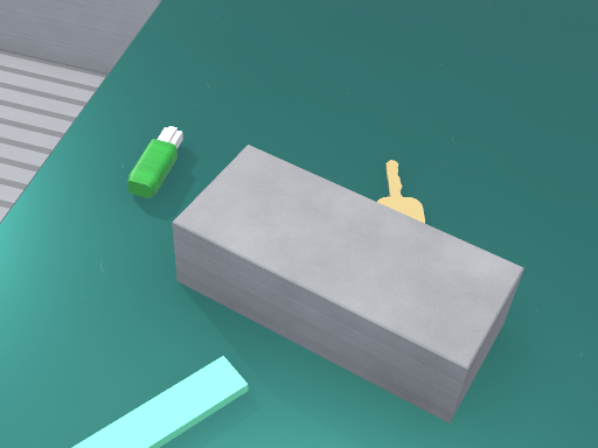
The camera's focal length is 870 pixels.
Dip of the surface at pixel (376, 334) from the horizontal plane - 90 deg
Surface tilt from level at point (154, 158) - 1 deg
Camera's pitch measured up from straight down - 43 deg
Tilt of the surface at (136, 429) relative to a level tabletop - 0 deg
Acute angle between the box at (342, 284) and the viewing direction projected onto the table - 62 deg
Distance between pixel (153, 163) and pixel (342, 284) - 0.158 meters
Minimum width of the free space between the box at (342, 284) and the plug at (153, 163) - 0.048 meters
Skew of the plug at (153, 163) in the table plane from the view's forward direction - 14 deg
